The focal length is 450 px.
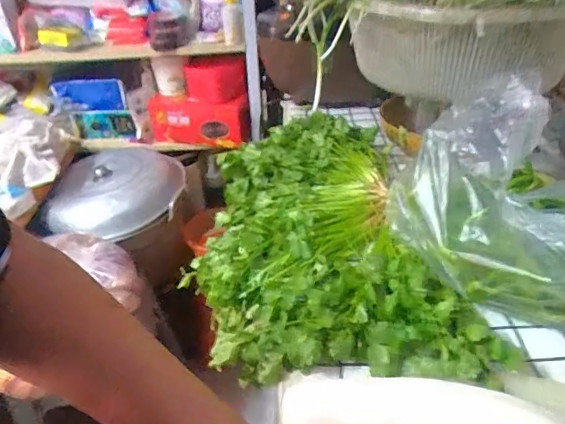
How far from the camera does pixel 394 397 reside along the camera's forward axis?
33.8 cm

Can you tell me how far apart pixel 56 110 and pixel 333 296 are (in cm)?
125.4

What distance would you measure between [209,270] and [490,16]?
511mm

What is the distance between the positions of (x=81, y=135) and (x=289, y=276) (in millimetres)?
1147

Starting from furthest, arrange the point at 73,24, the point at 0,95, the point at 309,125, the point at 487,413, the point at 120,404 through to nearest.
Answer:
the point at 0,95, the point at 73,24, the point at 309,125, the point at 487,413, the point at 120,404

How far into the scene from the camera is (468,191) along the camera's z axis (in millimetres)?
505

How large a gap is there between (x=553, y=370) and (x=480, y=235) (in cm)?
15.5

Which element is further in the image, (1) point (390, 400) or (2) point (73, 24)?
(2) point (73, 24)

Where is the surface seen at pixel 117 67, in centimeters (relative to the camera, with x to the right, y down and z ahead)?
(-49.2, -43.0, 133.7)

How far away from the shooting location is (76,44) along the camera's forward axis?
1226mm

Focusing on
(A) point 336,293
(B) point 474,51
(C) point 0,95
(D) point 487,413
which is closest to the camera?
(D) point 487,413

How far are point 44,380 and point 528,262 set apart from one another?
0.41 meters

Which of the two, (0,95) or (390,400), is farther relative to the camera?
(0,95)

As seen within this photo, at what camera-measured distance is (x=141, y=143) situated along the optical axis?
4.677ft

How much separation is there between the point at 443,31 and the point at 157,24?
0.96m

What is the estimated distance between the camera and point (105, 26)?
1275 millimetres

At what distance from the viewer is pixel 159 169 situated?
4.173 feet

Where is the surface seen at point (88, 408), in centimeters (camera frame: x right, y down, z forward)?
(-11.2, 11.3, 25.9)

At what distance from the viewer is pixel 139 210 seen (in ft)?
3.81

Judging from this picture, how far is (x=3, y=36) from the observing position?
126.0 centimetres

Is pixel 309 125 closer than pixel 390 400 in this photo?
No

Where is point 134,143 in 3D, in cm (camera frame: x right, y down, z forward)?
(-46.0, -21.2, 139.7)

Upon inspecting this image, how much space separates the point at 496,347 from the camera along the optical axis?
0.42 metres
